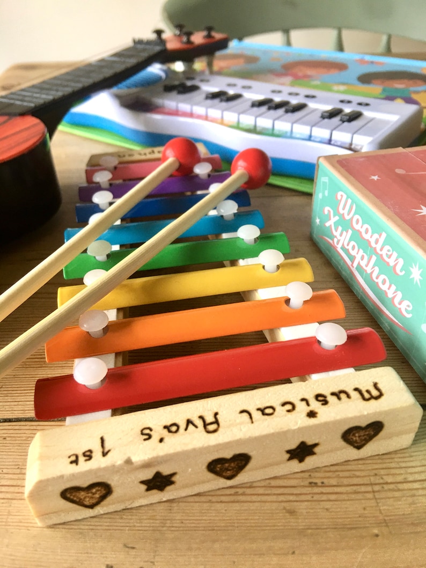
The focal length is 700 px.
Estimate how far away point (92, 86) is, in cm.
56.8
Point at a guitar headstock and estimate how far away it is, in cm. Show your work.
Pixel: (190, 44)
Endpoints: (135, 42), (228, 40)
Size in the image = √((228 - 135)² + (42 - 40)²) = 93 px
Actual size ≈ 9.0 cm
Depth = focal length · actual size / size in the image = 700 · 9.0 / 93 = 67.7 cm
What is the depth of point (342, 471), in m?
0.340
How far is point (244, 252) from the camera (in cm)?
42.8
